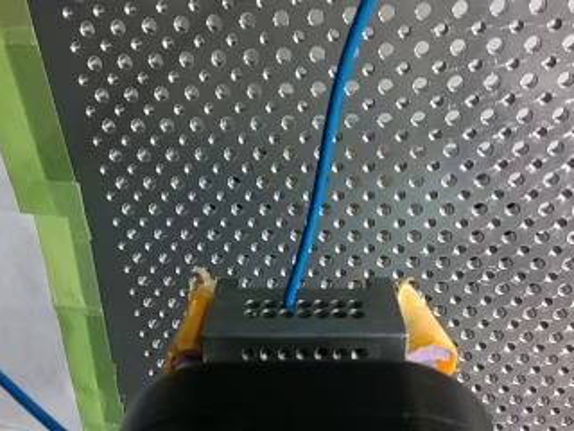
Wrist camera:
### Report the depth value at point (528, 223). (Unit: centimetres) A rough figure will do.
35 centimetres or so.

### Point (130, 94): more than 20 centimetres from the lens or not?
Yes.

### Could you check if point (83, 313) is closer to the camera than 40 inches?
Yes.

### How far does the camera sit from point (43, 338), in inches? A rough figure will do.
Roughly 18 inches from the viewpoint.

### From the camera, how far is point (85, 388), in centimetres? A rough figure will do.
47 centimetres.

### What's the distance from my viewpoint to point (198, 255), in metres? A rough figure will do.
Roughly 0.40 metres.

